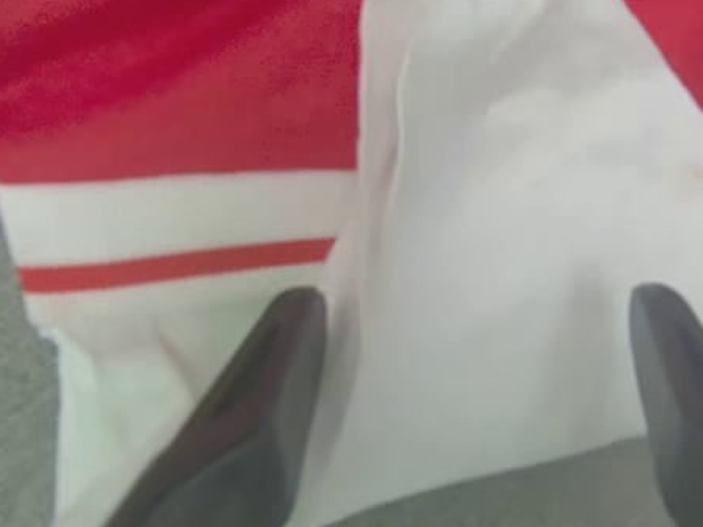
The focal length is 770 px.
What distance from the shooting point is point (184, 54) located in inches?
5.08

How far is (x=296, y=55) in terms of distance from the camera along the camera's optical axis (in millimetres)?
131

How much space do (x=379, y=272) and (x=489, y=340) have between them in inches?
0.95

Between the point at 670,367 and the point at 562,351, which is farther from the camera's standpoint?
the point at 562,351

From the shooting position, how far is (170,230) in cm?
13.0

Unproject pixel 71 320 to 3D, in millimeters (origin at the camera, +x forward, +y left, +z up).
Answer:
(127, 41, -8)

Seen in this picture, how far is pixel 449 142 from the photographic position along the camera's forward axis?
0.133 metres

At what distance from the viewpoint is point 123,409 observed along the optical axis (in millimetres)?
126

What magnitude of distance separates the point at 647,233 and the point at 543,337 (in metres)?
0.028

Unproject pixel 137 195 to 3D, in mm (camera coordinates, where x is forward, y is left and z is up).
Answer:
(129, 33, 11)

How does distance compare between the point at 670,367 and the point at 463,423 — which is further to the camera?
the point at 463,423

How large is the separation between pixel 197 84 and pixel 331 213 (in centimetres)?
2.9

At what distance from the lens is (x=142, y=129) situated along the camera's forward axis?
129 mm

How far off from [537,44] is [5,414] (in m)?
0.103

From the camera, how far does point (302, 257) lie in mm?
134

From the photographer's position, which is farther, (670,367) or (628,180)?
(628,180)

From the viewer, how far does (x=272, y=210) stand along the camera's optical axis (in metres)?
0.132

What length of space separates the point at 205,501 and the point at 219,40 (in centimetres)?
7.9

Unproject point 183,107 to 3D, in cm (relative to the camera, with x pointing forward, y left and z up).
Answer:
(12.9, 2.6, 2.5)

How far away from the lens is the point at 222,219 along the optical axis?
13.1 centimetres

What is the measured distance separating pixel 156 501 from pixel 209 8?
83mm
